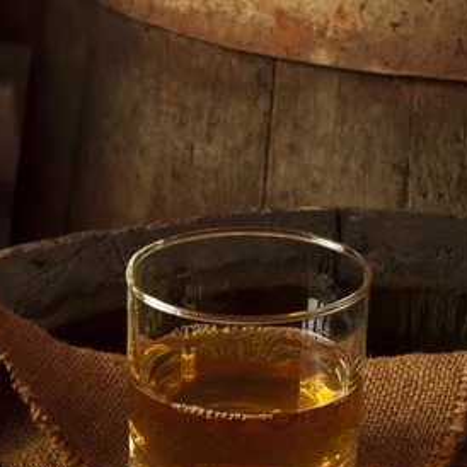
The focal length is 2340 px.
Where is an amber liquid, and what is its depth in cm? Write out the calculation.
Position in the image: (244, 411)
Opposite edges: (130, 409), (360, 413)
Apparent size = √((360 - 130)² + (413 - 409)²) = 230 px
True size ≈ 7.4 cm
Distance = focal length × true size / apparent size = 2340 × 7.4 / 230 = 75.3 cm
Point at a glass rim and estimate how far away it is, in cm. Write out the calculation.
Position in the image: (237, 234)
Opposite edges: (125, 275), (370, 275)
Apparent size = 370 - 125 = 245 px
True size ≈ 8.5 cm
Distance = focal length × true size / apparent size = 2340 × 8.5 / 245 = 81.2 cm
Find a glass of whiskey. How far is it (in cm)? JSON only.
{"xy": [246, 379], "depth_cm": 76.1}
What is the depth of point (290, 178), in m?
1.093
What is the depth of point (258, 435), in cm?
73.1
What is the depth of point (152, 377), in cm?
75.7
